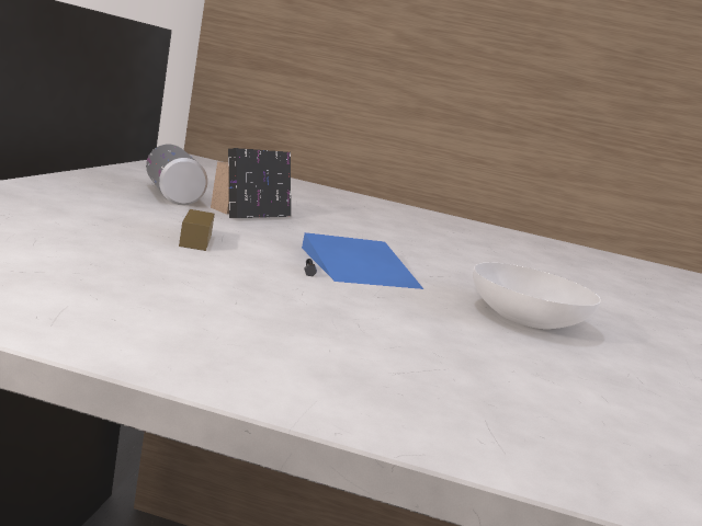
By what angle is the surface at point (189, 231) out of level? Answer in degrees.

90

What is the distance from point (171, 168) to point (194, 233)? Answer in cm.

21

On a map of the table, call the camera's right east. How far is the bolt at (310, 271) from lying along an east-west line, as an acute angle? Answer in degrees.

84

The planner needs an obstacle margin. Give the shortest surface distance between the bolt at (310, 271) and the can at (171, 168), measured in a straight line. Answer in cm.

25

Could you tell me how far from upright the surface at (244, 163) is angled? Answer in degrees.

14

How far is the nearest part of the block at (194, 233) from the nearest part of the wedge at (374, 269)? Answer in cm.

11

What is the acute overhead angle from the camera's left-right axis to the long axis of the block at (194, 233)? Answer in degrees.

84

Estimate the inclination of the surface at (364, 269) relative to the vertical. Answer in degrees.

81

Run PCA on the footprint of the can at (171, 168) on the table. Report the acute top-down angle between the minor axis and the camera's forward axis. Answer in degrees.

65

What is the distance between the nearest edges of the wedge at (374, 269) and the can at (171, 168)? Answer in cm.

19

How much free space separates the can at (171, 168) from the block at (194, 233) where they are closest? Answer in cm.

14

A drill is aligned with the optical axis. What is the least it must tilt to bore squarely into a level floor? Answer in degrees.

76

